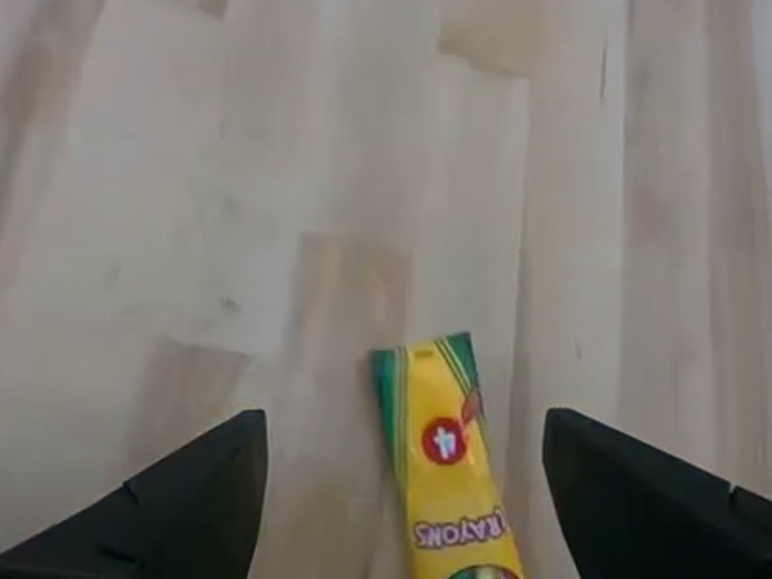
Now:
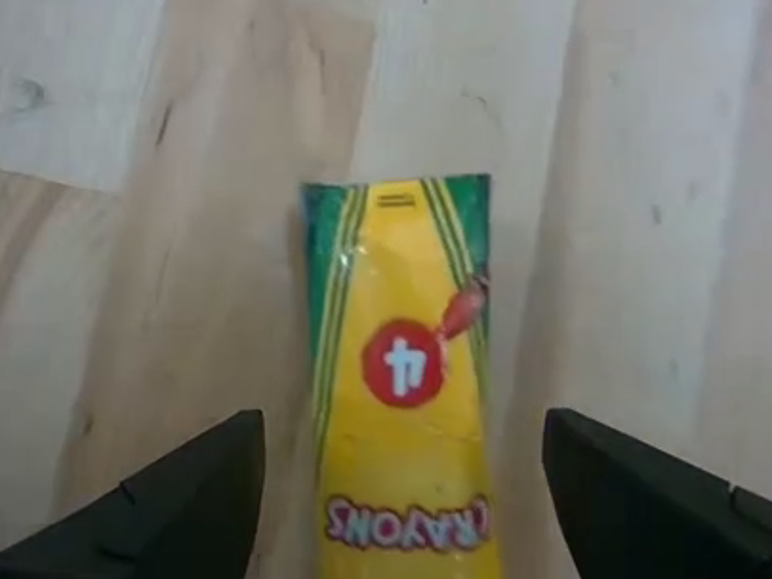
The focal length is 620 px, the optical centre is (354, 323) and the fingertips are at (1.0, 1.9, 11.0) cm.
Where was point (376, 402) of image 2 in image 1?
[433, 464]
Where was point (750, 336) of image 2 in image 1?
[643, 420]
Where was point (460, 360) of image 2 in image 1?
[473, 435]
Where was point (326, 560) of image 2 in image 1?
[420, 560]
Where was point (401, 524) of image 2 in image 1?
[458, 530]
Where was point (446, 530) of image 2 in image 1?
[484, 528]
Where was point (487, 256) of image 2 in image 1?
[477, 377]
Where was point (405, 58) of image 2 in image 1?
[429, 274]
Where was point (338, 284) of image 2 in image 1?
[401, 402]
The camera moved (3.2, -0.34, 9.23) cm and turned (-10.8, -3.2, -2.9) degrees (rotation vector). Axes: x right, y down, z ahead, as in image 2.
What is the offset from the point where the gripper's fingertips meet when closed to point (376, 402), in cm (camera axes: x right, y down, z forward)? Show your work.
In image 1: (433, 464)
Lens distortion: small
With the camera's turn undone = (433, 464) rotated by (10.8, 3.2, 2.9) degrees = (462, 350)
Disparity in x = 462 - 376 = 86 px
Pixels from centre = 462 - 354 = 108 px
Depth = (focal length * move right - pixels from centre * move ahead) / disparity = (620 * 3.2 - 108 * 9.23) / 86 = (1984 - 996.84) / 86 = 987.16 / 86 = 11.5 cm
Right of the camera = (x - centre x) * depth / focal length = (376 - 354) * 11.5 / 620 = 0.4 cm
Down from the camera = (y - centre y) * depth / focal length = (402 - 323) * 11.5 / 620 = 1.5 cm
From the fingertips = (right, down, depth) - fingertips = (0.4, 1.5, 11.5) - (1.0, 1.9, 11.0) = (-0.6, -0.4, 0.5) cm
Would the fingertips close on that exact spot? maybe
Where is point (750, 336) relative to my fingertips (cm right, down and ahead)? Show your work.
In image 1: (643, 420)
Lens distortion: small
With the camera's turn undone = (643, 420) rotated by (10.8, 3.2, 2.9) degrees = (680, 319)
Disparity in x = 680 - 750 = -70 px
Pixels from centre = 680 - 354 = 326 px
Depth = (focal length * move right - pixels from centre * move ahead) / disparity = (620 * 3.2 - 326 * 9.23) / (-70) = (1984 - 3008.98) / (-70) = -1024.98 / (-70) = 14.6 cm
Right of the camera = (x - centre x) * depth / focal length = (750 - 354) * 14.6 / 620 = 9.3 cm
Down from the camera = (y - centre y) * depth / focal length = (336 - 323) * 14.6 / 620 = 0.3 cm
From the fingertips = (right, down, depth) - fingertips = (9.3, 0.3, 14.6) - (1.0, 1.9, 11.0) = (8.3, -1.6, 3.6) cm
Would the fingertips close on that exact spot? no
